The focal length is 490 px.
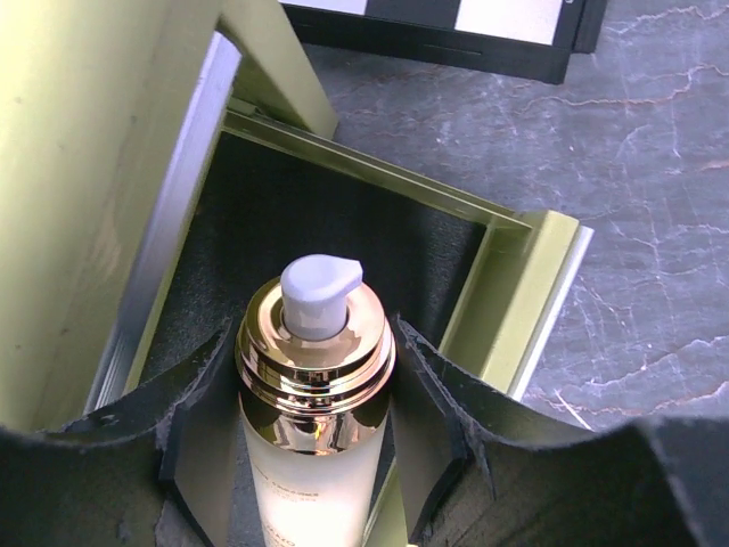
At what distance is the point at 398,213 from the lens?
0.220 meters

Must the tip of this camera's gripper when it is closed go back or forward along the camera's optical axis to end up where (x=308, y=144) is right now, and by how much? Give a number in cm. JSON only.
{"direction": "forward", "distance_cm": 2.4}

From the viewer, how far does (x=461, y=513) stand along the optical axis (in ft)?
0.235

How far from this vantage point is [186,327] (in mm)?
221

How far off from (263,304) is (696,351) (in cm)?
20.3

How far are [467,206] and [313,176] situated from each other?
75 mm

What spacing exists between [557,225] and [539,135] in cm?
8.3

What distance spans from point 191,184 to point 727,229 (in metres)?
0.226

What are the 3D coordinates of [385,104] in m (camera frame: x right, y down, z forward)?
(0.009, -0.078, 0.230)

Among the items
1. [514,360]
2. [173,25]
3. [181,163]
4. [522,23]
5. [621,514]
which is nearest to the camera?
[621,514]

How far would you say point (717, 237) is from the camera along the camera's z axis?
224 mm

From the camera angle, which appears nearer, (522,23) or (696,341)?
(522,23)

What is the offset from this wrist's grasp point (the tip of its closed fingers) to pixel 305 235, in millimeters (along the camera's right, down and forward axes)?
(-12, -34, 71)

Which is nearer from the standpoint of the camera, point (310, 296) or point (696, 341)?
point (310, 296)

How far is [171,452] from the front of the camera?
0.067m

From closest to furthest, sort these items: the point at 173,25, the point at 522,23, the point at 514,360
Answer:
the point at 173,25, the point at 514,360, the point at 522,23

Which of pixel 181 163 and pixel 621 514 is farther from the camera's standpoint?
pixel 181 163

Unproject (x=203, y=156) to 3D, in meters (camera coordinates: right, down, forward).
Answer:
(-0.037, -0.027, 0.110)

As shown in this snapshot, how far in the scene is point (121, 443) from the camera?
0.053 metres

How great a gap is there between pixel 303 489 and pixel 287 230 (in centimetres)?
11.8

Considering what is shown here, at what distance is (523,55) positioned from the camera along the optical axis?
0.662 feet

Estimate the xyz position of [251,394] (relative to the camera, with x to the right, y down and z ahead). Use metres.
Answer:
(-0.028, 0.029, 0.117)

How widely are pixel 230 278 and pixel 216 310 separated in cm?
1.6

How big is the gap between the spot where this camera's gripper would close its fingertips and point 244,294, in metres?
0.084

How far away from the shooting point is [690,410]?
229 mm

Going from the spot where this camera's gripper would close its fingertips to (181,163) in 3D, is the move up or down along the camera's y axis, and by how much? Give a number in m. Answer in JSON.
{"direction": "up", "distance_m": 0.041}

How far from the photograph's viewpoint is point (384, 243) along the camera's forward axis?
0.221 meters
